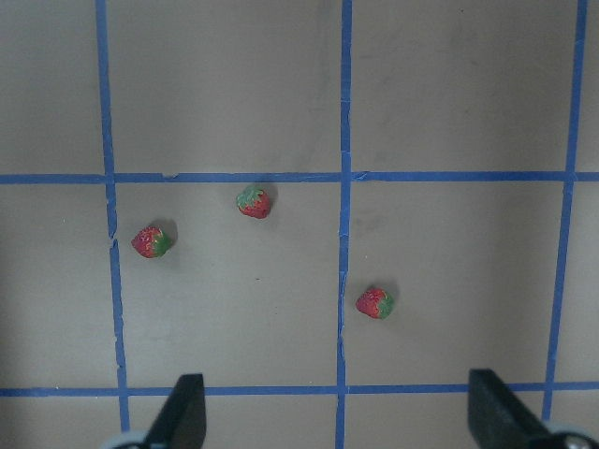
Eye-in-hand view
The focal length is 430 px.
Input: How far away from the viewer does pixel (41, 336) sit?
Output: 18.4 inches.
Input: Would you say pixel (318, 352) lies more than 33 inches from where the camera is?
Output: No.
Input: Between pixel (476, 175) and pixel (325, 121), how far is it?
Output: 6.6 inches.
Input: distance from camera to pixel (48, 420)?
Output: 18.9 inches.
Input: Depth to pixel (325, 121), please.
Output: 17.3 inches.
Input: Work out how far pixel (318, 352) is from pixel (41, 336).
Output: 11.8 inches.
